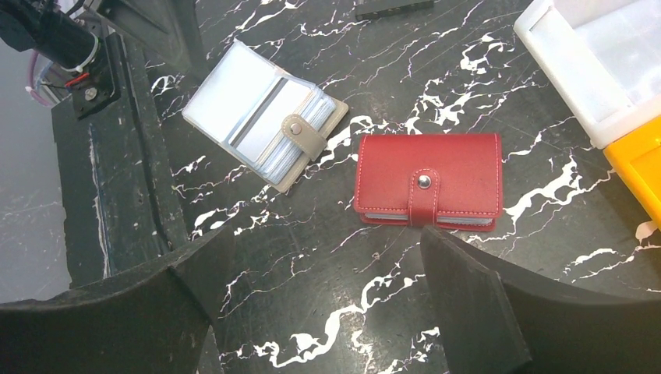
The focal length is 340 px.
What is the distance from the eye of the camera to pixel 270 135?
308mm

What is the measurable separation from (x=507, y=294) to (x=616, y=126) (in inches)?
8.17

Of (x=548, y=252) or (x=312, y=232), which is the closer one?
(x=548, y=252)

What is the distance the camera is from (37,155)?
0.454 metres

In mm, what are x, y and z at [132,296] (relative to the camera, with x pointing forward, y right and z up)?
(76, -45, -24)

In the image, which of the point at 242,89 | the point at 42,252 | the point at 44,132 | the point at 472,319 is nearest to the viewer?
the point at 472,319

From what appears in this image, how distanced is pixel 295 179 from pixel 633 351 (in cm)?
27.6

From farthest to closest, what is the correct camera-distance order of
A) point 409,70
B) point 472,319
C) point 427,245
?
point 409,70 → point 427,245 → point 472,319

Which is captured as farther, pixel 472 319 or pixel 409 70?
pixel 409 70

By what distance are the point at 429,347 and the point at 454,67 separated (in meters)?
0.237

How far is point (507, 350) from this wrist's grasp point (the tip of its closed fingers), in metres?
0.086

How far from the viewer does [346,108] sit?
1.055ft

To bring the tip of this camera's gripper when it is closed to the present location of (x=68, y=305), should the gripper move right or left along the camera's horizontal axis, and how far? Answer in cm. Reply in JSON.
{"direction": "left", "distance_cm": 5.0}

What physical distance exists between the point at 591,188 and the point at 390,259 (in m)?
0.155

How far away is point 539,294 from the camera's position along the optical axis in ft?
0.224

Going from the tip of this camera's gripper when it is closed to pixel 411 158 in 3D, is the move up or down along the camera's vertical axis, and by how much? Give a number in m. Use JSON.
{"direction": "up", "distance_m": 0.043}

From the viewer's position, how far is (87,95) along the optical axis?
45.3 cm

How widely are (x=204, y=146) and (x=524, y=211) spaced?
31.3 centimetres

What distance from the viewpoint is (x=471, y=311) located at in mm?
96

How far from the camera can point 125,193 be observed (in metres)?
0.387

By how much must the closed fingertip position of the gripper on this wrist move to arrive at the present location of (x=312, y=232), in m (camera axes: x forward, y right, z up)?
(0.150, -0.014, -0.018)

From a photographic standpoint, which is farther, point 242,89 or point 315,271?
point 242,89

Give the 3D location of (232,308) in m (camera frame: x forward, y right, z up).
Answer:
(0.301, -0.088, -0.106)

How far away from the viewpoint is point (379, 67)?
12.93 inches

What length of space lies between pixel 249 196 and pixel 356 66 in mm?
167

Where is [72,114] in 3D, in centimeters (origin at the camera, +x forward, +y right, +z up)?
(45.6, -35.3, 10.4)

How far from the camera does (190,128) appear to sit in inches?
15.05
